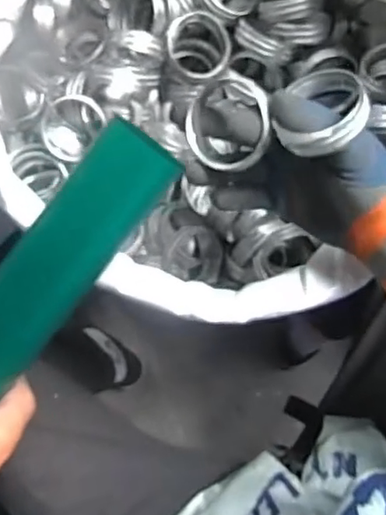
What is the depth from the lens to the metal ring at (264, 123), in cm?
37.5
